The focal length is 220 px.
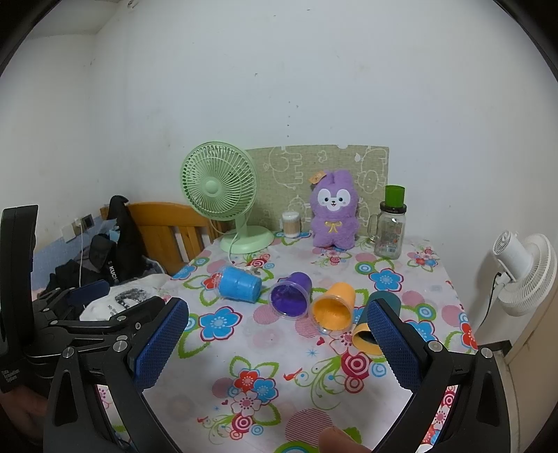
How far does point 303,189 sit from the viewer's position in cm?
66.1

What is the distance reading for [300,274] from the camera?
1.356 feet

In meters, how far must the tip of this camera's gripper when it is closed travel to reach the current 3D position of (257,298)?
0.313

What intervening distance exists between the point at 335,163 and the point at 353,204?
0.137 m

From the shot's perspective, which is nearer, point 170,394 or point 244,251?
point 170,394

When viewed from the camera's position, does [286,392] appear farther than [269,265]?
No

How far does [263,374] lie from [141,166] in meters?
0.988

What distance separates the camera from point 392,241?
483mm

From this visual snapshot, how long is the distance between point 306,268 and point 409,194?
0.393 metres

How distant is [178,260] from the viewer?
3.117 ft

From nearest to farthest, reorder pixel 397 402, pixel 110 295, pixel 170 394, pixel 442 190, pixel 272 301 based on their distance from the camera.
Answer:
pixel 397 402
pixel 170 394
pixel 272 301
pixel 442 190
pixel 110 295

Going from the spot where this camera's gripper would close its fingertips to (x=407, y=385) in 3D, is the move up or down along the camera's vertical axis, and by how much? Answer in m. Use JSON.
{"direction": "down", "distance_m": 0.023}

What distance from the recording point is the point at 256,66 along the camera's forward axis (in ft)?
1.701

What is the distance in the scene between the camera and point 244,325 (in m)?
0.369

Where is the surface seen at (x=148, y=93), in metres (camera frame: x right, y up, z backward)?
(-0.562, 0.632, -0.652)

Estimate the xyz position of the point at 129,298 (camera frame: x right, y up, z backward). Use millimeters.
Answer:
(-477, -195, -556)

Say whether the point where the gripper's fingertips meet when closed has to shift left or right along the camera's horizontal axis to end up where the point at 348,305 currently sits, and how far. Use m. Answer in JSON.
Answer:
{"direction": "right", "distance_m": 0.109}

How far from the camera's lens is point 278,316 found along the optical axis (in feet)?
1.255

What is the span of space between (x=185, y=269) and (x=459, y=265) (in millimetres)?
925

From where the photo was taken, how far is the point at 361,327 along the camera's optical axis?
277 millimetres

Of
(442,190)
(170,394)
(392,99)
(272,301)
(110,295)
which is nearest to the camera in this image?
(170,394)

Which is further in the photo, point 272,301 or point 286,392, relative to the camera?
point 272,301

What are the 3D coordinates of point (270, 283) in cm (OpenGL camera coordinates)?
(-1.5, -10.2, -48.2)

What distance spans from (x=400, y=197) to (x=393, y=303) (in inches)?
10.62

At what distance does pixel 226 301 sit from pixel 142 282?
0.491 meters

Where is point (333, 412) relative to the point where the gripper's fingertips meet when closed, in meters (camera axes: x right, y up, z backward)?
(0.071, -0.188, -0.073)

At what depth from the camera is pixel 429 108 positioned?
41.9 cm
